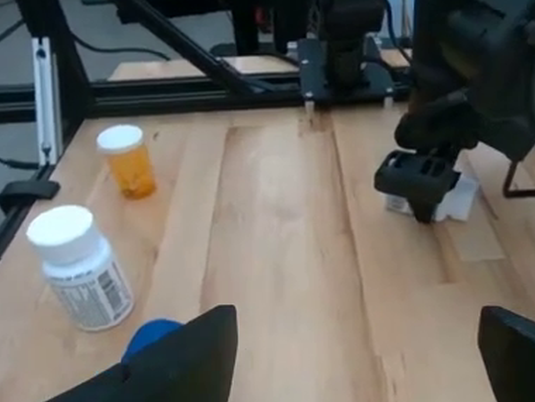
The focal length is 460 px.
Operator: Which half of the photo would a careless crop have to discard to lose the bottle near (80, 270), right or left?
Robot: left
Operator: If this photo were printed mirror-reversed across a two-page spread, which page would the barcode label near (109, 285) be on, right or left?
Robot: right
